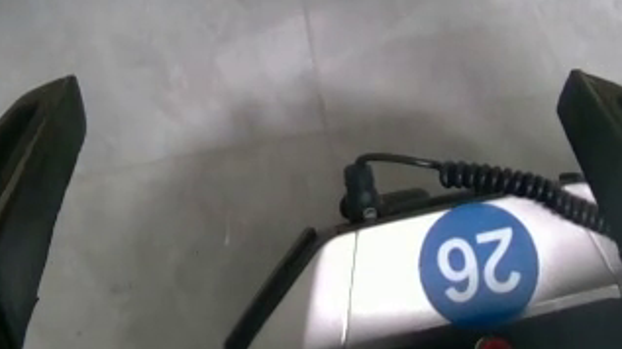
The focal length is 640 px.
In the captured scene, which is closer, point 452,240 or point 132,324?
point 452,240

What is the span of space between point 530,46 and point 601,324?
1.233ft

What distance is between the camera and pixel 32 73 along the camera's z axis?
696 mm

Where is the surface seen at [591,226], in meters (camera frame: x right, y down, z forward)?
(0.226, 0.041, 0.532)

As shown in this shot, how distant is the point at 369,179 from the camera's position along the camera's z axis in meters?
0.554

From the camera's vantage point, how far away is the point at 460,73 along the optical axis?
776 millimetres

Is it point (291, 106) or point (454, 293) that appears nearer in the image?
point (454, 293)

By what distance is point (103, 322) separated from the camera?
713mm

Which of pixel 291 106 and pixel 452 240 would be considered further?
pixel 291 106

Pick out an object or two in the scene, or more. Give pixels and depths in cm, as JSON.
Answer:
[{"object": "floor", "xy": [301, 59], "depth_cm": 74.4}]

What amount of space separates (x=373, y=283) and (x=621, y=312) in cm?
20.9

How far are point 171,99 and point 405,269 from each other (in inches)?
13.71

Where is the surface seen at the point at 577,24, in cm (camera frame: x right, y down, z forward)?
(33.2, -18.8, 80.3)

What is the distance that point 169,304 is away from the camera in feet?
2.377

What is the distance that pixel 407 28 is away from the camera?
0.766 metres

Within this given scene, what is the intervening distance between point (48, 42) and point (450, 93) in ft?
1.546

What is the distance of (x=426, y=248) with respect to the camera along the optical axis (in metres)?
0.520

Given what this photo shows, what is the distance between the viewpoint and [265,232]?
2.428 feet
